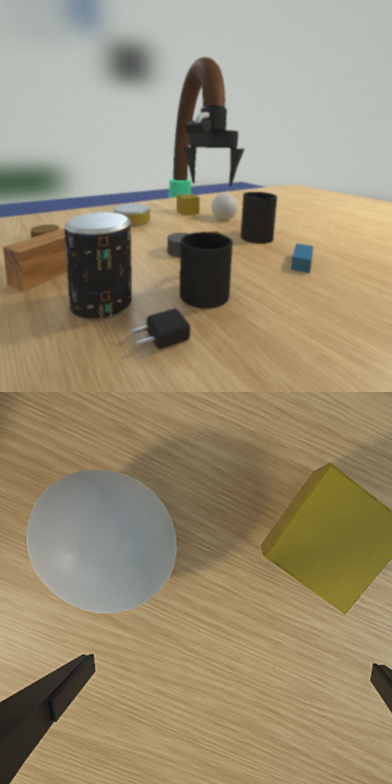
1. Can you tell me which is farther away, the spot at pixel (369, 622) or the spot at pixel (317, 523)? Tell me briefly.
The spot at pixel (369, 622), I'd say.
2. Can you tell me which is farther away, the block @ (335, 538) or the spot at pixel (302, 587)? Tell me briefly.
The spot at pixel (302, 587), I'd say.
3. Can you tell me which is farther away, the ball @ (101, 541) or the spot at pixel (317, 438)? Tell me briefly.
The spot at pixel (317, 438), I'd say.
